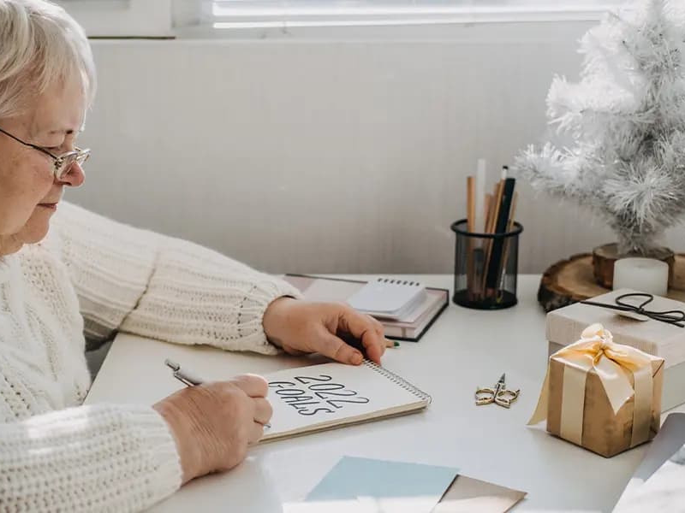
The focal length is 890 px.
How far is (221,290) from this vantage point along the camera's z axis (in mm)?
1341

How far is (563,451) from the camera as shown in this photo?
967 millimetres

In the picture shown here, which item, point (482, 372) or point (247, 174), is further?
point (247, 174)

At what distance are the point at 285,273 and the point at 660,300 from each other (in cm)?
80

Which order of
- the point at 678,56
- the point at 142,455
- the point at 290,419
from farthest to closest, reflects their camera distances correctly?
the point at 678,56, the point at 290,419, the point at 142,455

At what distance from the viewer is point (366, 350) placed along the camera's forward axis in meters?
1.23

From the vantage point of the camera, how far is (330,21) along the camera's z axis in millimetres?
1720

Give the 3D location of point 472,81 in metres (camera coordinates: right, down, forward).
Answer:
(0.24, -0.32, 1.66)

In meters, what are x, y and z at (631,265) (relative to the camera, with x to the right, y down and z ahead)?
(0.42, 0.01, 1.32)

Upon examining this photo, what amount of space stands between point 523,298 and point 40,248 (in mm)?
768

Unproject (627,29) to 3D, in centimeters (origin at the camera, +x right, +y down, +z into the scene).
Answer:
(43, -35, 137)

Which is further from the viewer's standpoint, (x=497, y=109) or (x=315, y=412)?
(x=497, y=109)

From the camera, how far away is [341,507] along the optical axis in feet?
2.79

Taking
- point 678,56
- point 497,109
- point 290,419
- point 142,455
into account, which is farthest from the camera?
point 497,109

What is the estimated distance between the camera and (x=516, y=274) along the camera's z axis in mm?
1460

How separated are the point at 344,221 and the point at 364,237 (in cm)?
5

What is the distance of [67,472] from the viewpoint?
2.70 feet

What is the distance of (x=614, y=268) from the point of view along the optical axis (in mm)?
1353

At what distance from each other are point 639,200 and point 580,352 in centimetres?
43

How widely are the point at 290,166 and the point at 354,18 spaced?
313 millimetres

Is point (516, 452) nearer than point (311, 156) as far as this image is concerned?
Yes

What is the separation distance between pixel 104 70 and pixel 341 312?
0.74 m

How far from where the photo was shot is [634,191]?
1327 millimetres
